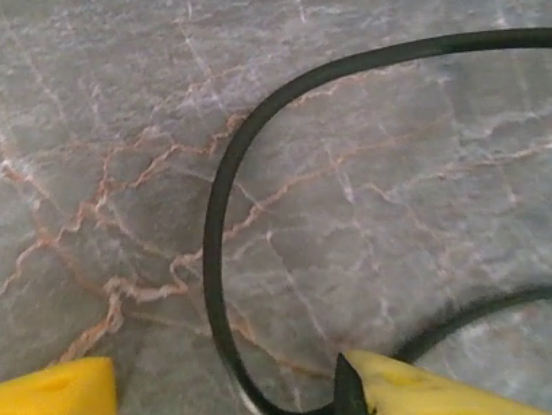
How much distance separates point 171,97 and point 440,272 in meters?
0.060

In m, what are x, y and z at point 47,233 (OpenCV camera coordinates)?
(-0.040, 0.005, 0.090)

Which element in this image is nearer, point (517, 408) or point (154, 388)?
point (517, 408)

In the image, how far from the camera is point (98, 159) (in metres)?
0.091

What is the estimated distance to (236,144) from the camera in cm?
9.5

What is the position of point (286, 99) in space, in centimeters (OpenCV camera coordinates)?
(0.2, -2.0, 9.6)

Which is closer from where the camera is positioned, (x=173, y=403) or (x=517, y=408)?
(x=517, y=408)

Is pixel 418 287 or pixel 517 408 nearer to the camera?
pixel 517 408

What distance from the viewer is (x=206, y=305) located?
0.096 metres

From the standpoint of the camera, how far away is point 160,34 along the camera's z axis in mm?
91

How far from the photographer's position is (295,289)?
0.099 meters

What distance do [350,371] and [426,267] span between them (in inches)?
1.13

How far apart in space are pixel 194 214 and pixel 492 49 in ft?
0.208

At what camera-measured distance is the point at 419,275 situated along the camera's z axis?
103 millimetres

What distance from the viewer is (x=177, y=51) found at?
0.091m

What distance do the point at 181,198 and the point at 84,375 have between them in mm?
33

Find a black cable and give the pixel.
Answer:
(214, 224)

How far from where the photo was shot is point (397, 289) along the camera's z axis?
0.337 ft
